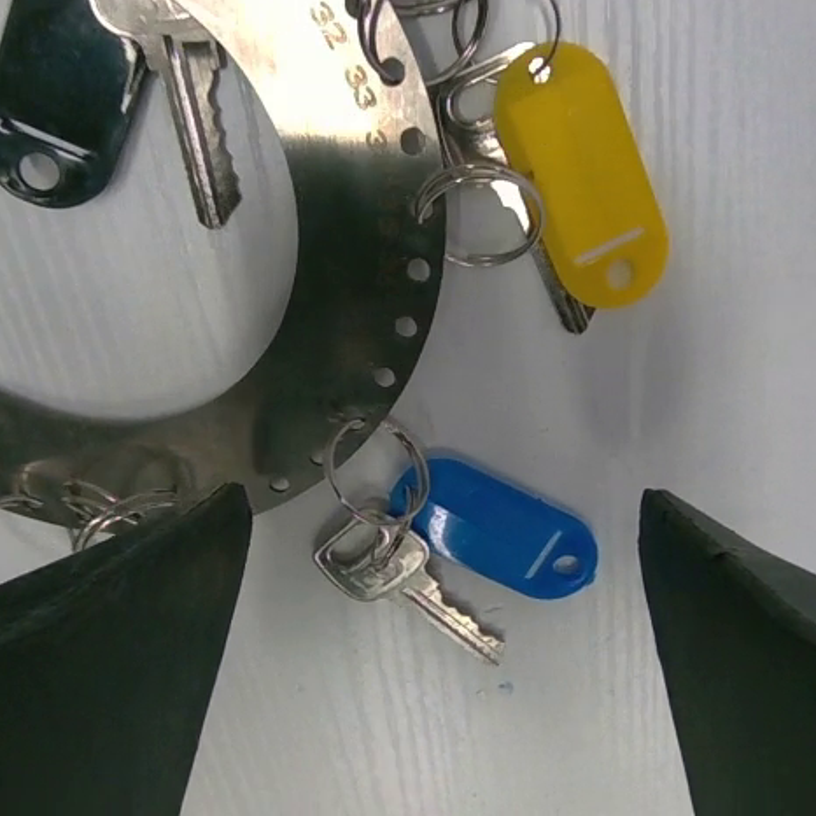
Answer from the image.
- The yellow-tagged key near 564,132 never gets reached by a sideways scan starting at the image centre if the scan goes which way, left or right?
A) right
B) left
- B)
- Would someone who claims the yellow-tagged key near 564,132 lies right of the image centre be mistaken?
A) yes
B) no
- B)
